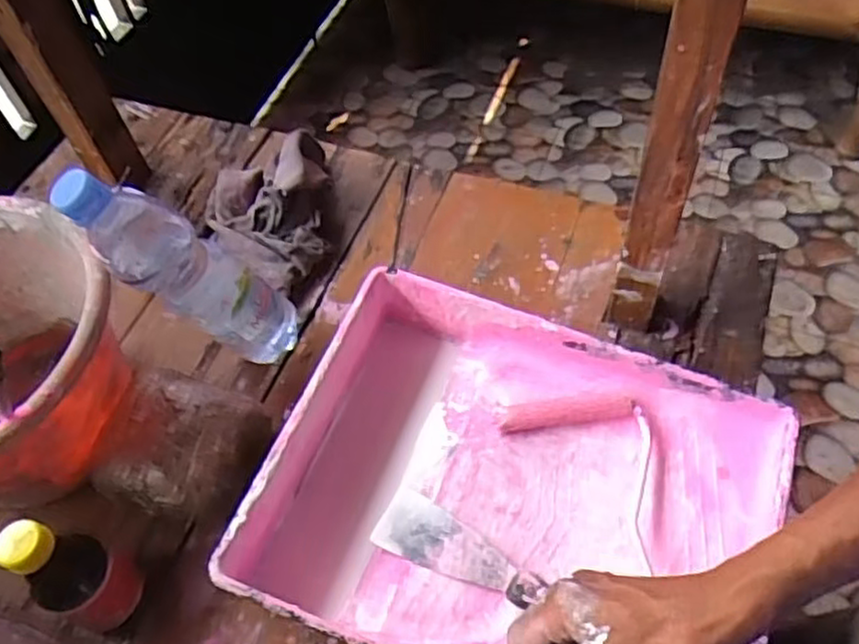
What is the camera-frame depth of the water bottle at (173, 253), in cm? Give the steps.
Edge pixels: (51, 186), (296, 339)
True span across the view: about 23.0 cm
Span in the image = sqrt((296 - 51)^2 + (339 - 186)^2) = 289 px
Focal length: about 730 px
Depth = focal length * true span / span in the image = 730 * 23.0 / 289 = 58.1 cm
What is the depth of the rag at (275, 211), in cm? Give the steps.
Edge pixels: (287, 133), (286, 294)
True span across the view: about 16.0 cm
Span in the image = sqrt((287 - 286)^2 + (294 - 133)^2) = 161 px
Depth = focal length * true span / span in the image = 730 * 16.0 / 161 = 72.5 cm
